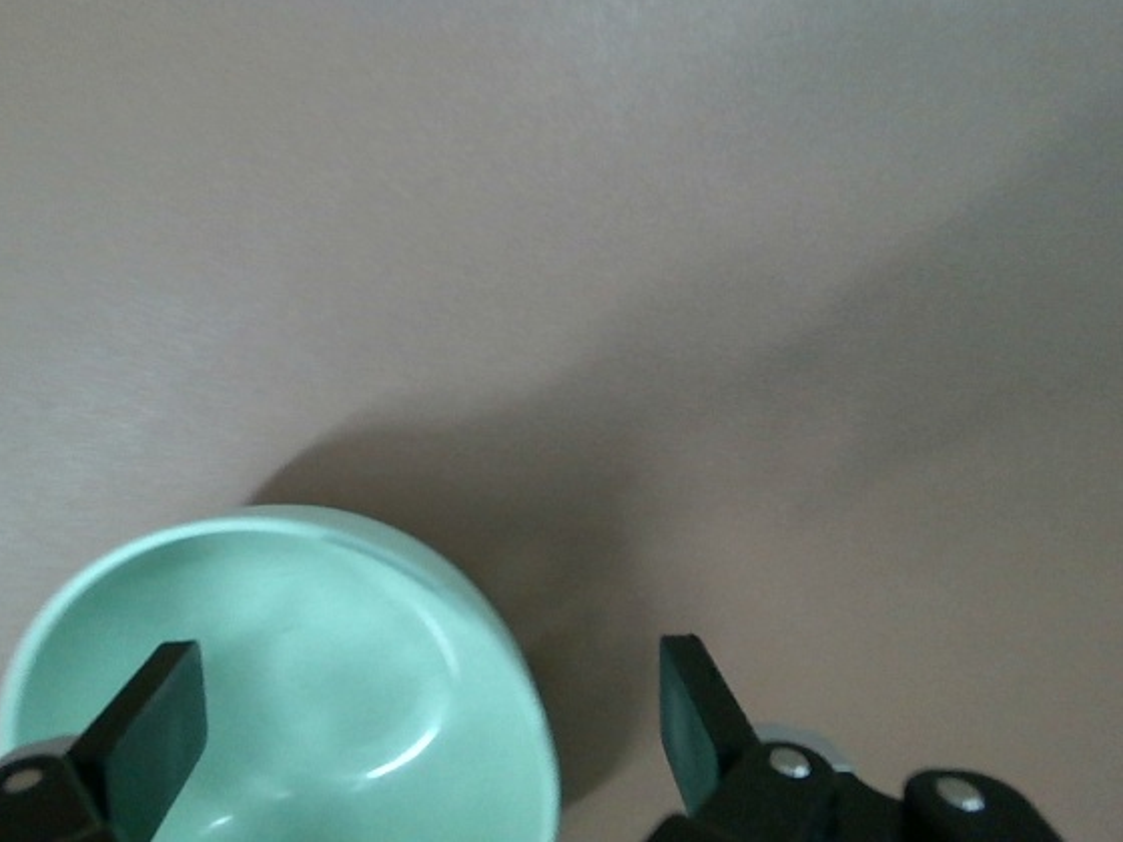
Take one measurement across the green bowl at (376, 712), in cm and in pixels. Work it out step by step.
True size ≈ 12.1 cm
Edge pixels: (7, 674), (528, 674)
Apparent size = 528 − 7 = 521 px
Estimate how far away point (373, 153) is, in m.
0.213
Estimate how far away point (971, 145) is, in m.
0.200
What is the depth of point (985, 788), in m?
0.094
